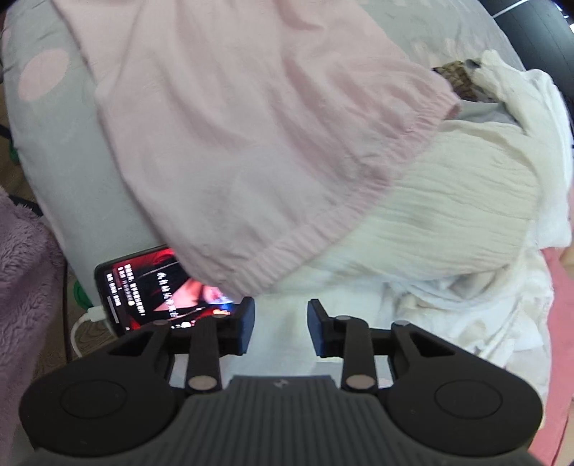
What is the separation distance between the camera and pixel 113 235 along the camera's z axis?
187 mm

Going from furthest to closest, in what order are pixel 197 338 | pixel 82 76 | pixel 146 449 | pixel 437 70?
pixel 437 70 → pixel 82 76 → pixel 197 338 → pixel 146 449

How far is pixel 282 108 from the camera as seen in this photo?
22.1 centimetres

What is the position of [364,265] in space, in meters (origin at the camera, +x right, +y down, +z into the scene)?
(0.060, 0.018, 0.189)

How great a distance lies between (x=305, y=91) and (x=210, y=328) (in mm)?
217

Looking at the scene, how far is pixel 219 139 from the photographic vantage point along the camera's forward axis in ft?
0.688

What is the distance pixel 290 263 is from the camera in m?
0.183

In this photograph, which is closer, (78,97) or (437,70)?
(78,97)

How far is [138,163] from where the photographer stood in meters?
0.191

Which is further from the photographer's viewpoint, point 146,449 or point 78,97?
point 78,97

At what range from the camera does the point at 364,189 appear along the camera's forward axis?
19.5cm

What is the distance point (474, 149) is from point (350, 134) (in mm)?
117

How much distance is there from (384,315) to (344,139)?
175 millimetres

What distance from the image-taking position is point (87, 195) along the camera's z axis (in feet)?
0.584

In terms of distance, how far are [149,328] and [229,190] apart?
13.7cm

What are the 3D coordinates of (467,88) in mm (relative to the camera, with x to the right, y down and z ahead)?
(286, -236, 291)

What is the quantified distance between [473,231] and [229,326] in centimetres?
19.8

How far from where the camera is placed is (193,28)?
0.203 meters

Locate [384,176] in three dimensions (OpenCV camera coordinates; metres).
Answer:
(0.079, -0.050, 0.193)

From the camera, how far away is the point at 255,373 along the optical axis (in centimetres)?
19.6

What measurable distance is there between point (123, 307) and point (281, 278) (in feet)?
0.416

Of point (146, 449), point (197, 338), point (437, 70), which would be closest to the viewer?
point (146, 449)

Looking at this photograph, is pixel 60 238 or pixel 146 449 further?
pixel 60 238
